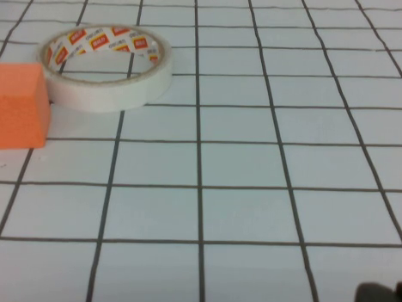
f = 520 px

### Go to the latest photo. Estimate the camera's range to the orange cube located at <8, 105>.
26.3cm.

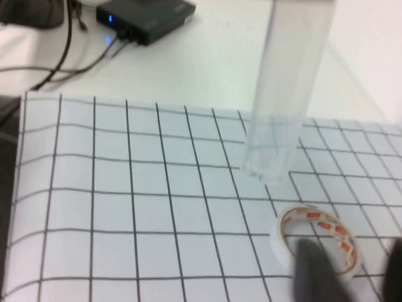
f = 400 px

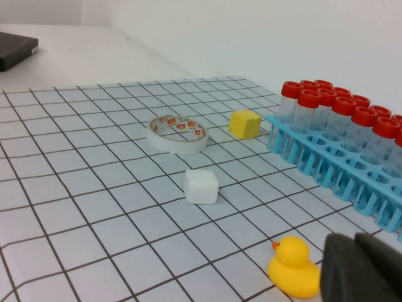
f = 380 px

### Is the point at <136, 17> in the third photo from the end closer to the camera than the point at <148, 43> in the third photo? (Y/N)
Y.

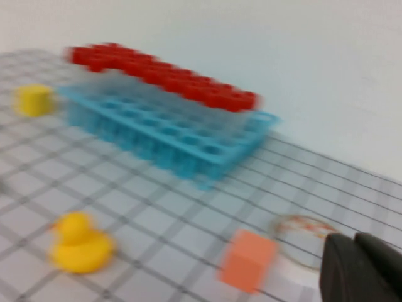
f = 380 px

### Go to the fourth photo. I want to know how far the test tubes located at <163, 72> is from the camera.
44.2cm.

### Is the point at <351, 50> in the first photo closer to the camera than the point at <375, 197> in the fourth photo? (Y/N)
Y.

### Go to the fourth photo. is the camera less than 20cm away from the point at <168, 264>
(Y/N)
N.

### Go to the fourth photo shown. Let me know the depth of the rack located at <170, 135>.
43.9cm.

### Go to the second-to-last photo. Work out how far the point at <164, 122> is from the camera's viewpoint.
60.0cm.

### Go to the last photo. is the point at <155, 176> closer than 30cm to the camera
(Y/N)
N.

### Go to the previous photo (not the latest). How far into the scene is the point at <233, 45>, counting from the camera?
89.2cm.

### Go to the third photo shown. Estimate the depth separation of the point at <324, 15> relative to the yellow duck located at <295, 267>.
37.9cm.

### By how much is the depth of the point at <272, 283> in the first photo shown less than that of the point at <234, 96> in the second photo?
36.1cm.

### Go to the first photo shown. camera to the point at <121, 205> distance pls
25.2cm.

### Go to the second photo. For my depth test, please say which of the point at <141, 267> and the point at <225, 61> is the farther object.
The point at <225, 61>.

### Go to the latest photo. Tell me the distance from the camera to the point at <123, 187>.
41.3cm.

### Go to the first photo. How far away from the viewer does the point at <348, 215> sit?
25.7cm.

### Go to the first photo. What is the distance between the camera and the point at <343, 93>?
34.3cm.

